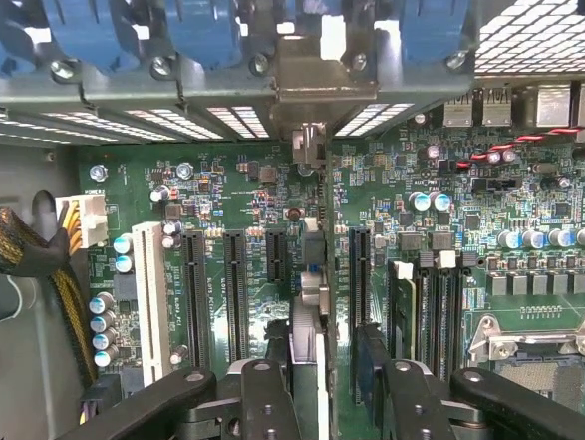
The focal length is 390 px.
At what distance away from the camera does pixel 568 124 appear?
165 millimetres

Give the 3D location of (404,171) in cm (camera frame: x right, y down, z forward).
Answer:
(5.5, -2.4, 19.2)

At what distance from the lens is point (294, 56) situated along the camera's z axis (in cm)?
8.0

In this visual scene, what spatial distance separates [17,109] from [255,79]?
0.06 metres

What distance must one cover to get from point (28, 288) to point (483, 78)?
7.77 inches

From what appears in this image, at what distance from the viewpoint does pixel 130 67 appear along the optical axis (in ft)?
0.26

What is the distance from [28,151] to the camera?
16.6cm

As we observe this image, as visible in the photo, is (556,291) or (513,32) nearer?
(513,32)

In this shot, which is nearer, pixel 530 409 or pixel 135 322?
pixel 530 409

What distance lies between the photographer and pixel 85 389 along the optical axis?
20.2 centimetres

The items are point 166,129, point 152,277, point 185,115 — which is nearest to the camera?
point 185,115

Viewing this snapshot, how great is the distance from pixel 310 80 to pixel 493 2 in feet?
0.15

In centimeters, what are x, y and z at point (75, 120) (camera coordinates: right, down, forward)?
(-6.0, -2.8, 10.9)

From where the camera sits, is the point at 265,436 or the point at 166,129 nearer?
the point at 265,436

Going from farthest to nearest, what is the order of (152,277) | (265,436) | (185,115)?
(152,277)
(185,115)
(265,436)

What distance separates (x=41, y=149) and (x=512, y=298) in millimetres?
237

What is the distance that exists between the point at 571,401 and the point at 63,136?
272 mm

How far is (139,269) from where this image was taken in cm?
18.2

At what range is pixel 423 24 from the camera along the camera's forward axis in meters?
0.07

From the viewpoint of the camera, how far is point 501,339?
0.20 meters

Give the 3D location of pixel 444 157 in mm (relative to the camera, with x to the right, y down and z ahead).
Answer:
(75, -31, 190)

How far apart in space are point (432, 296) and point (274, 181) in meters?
0.10

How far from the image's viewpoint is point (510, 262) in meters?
0.20
